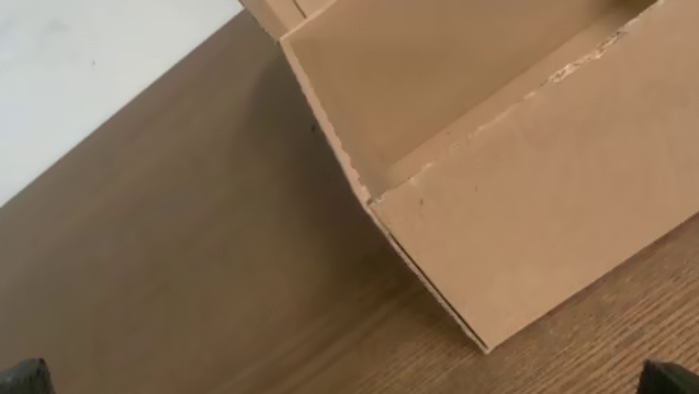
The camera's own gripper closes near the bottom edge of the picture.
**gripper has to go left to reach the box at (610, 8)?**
Nope

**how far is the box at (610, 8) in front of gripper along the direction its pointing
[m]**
0.265 m

